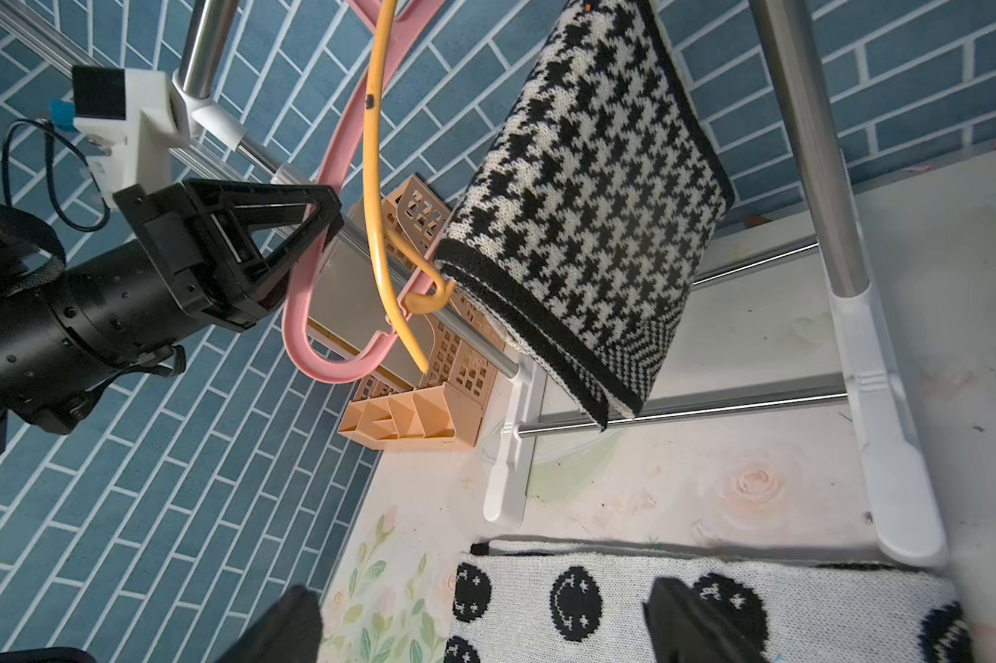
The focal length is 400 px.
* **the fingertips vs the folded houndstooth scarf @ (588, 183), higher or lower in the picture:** Lower
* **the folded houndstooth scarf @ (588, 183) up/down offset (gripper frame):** Up 67 millimetres
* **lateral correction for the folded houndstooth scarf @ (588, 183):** Right
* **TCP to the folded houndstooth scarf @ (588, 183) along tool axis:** 267 millimetres
